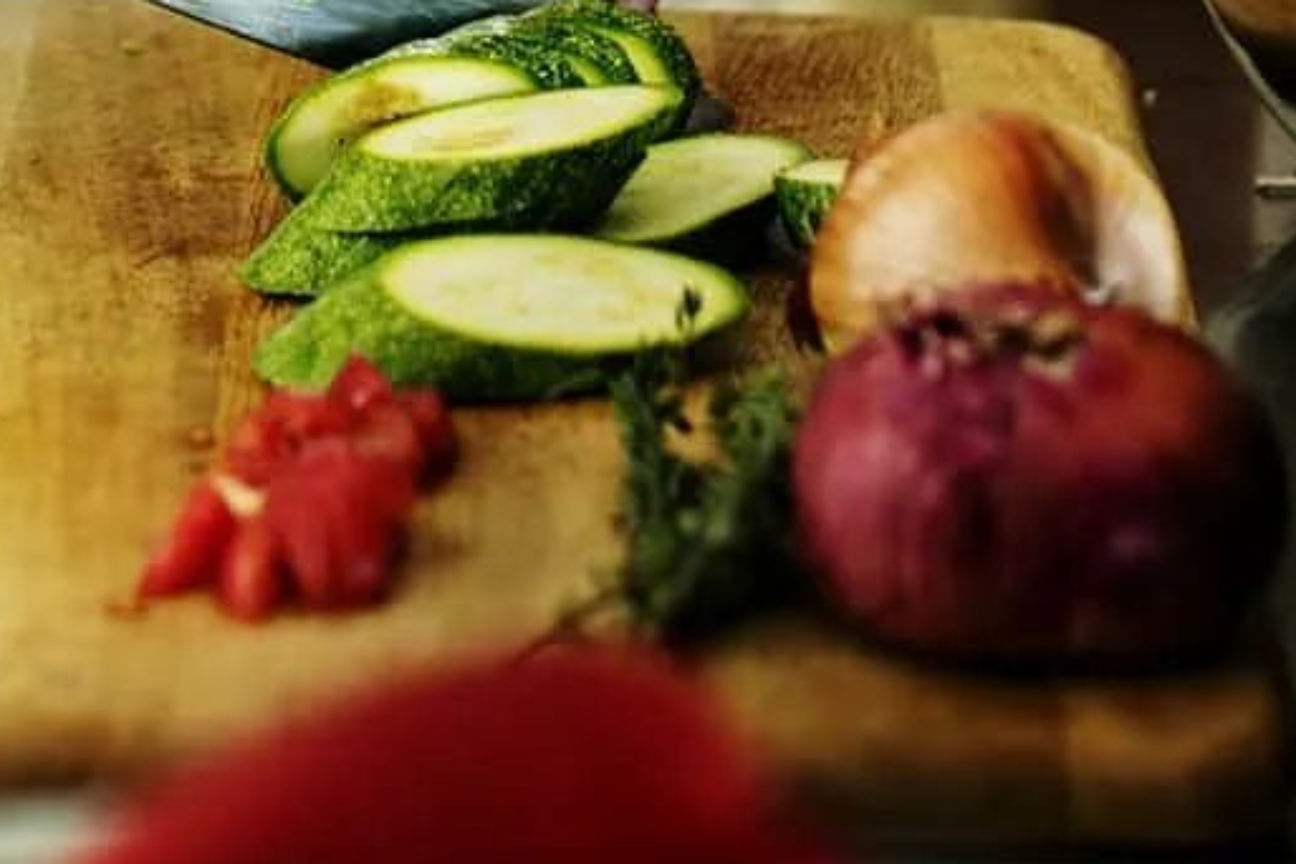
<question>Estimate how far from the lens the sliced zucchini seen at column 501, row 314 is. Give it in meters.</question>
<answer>1.25 m.</answer>
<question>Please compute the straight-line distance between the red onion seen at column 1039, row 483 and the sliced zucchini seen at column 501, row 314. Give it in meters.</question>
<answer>0.18 m.</answer>
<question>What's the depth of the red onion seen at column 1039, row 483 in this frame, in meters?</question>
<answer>1.10 m.</answer>
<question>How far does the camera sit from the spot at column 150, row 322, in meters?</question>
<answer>1.31 m.</answer>
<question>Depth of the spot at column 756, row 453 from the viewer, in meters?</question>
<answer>1.17 m.</answer>
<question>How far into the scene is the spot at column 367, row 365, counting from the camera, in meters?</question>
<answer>1.24 m.</answer>
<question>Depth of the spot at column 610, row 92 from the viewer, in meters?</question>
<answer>1.36 m.</answer>
